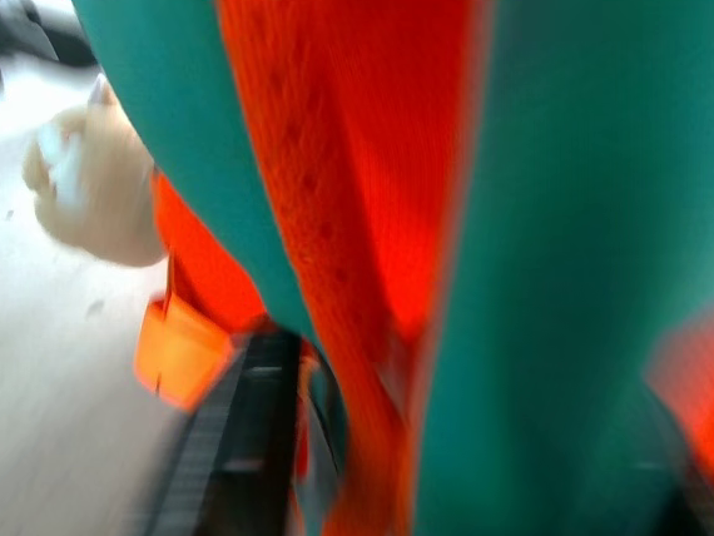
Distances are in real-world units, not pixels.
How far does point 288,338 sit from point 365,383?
0.013 m

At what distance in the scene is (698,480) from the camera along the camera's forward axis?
0.210 feet

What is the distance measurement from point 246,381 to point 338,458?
0.021 meters

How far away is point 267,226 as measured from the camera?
66 mm

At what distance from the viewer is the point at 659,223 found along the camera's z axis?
0.195 feet

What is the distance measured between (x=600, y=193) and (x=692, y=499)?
0.136 ft

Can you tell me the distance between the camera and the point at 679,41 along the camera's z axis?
0.169 feet

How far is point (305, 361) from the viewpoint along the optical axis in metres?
0.073

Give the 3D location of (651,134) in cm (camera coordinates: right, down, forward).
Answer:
(3.3, -1.5, 5.5)

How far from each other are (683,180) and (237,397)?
61mm

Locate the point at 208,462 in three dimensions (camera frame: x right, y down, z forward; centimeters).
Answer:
(-1.8, 2.4, 6.1)

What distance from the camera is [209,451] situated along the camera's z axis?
0.062 metres

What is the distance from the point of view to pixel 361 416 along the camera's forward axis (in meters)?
0.072

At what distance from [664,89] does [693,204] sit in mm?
14

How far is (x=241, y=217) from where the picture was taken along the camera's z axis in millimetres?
68

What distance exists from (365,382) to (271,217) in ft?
0.087

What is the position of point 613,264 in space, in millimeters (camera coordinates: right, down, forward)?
(32, 0, 62)

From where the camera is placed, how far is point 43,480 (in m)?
0.215
